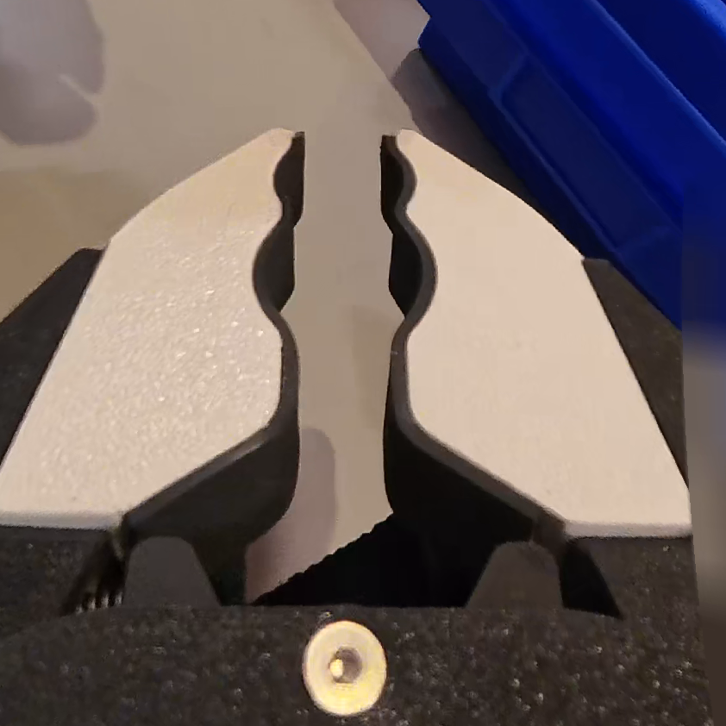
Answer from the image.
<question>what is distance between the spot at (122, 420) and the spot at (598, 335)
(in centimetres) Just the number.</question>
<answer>5.5</answer>
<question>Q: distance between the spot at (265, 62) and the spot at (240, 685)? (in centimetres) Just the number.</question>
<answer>22.9</answer>
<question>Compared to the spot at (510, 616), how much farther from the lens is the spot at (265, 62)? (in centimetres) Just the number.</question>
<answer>17.9</answer>
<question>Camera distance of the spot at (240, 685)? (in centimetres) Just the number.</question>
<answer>5.6</answer>
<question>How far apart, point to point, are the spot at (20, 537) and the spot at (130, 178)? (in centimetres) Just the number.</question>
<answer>14.8</answer>
